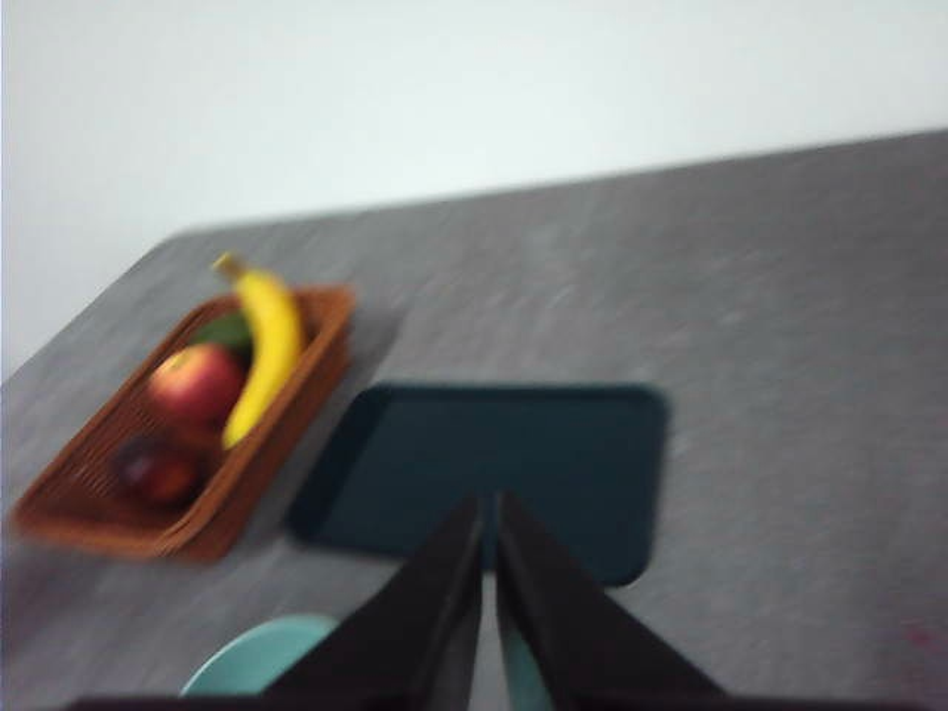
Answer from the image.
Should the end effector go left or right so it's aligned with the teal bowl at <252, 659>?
It's left for the teal bowl at <252, 659>.
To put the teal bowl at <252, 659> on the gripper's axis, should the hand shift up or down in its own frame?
Move down.
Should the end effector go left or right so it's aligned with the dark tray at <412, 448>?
It's left for the dark tray at <412, 448>.
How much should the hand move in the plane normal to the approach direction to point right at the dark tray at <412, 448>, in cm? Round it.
Go 6 cm to the left and 19 cm down.
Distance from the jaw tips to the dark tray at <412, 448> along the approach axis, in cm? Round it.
The dark tray at <412, 448>: 35 cm.
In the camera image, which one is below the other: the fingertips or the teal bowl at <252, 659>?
The teal bowl at <252, 659> appears below the fingertips in the camera image.
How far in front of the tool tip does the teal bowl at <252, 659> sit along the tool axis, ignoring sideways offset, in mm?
The teal bowl at <252, 659> is 184 mm ahead.
